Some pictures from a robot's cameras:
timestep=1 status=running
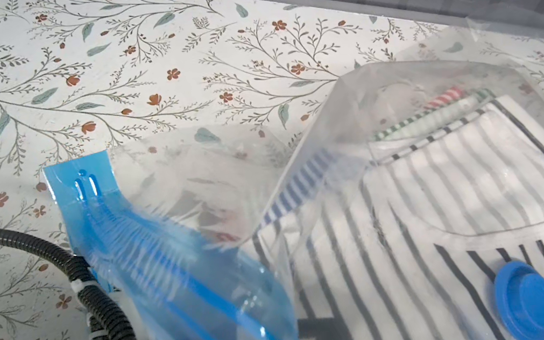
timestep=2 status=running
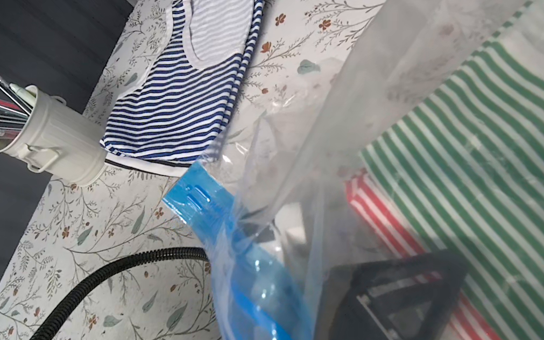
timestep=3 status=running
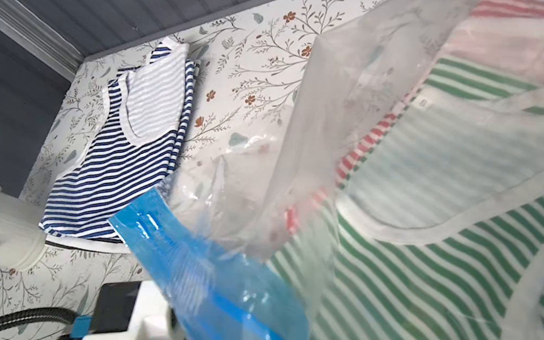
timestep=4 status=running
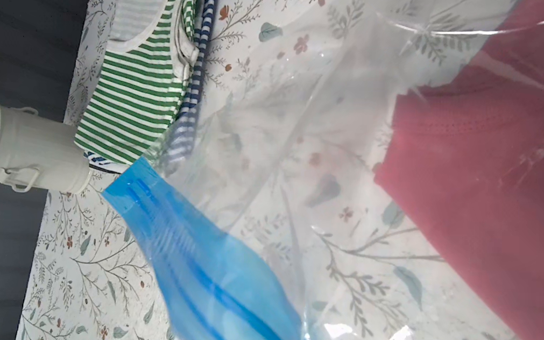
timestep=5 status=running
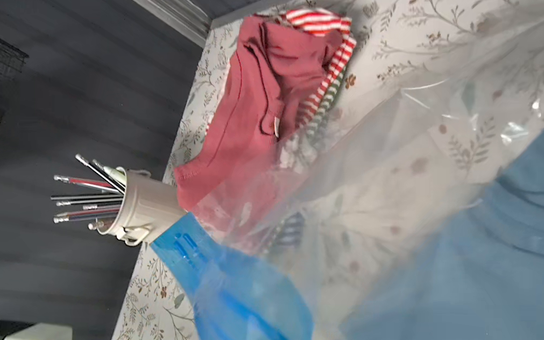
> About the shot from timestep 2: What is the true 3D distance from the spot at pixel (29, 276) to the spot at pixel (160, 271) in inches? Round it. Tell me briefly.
Roughly 11 in.
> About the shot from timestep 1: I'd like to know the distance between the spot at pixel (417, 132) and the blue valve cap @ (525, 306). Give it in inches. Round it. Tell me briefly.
Approximately 6 in.
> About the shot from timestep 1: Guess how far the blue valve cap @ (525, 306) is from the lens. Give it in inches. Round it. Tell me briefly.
Maybe 9 in.
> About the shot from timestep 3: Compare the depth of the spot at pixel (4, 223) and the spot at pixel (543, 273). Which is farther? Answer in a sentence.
The spot at pixel (4, 223) is more distant.
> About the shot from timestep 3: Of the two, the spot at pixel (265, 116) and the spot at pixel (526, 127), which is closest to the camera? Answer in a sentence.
The spot at pixel (526, 127) is in front.
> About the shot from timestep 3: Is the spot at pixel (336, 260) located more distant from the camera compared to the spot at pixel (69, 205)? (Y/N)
N
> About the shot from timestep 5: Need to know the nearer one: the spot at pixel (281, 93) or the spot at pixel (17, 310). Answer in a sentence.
Pretty sure it's the spot at pixel (281, 93).
